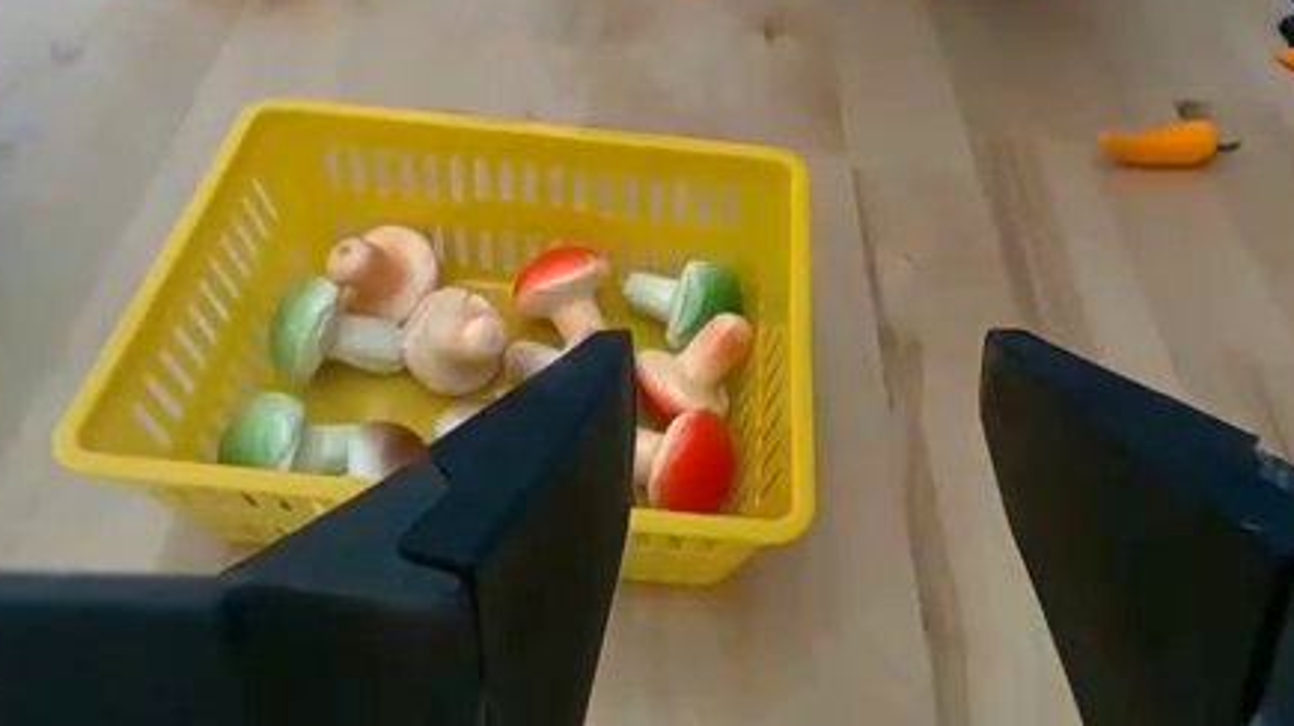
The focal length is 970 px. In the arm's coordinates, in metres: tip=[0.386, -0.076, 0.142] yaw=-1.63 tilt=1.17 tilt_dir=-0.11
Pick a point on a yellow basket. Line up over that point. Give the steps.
Yellow basket: pixel (510, 188)
Spot straight below the gripper: below the picture
Gap right in the picture ≈ -0.061 m
Gap up in the picture ≈ 0.137 m
Picture right, in the arm's axes = (cos(yaw), sin(yaw)) = (cos(-1.63), sin(-1.63)) = (-0.059, -0.998)
Picture up, in the arm's axes = (-sin(yaw), cos(yaw)) = (0.998, -0.059)
Move = gap right * picture right + gap up * picture up = -0.061 * (-0.059, -0.998) + 0.137 * (0.998, -0.059) = (0.140, 0.053) m
Goal = tip + move = (0.386, -0.076) + (0.140, 0.053) = (0.526, -0.023) m
Distance to move = sqrt(0.140^2 + 0.053^2) = 0.150 m
Lined up before moving (within 0.02 m)? 0.150 >= 0.02, so no
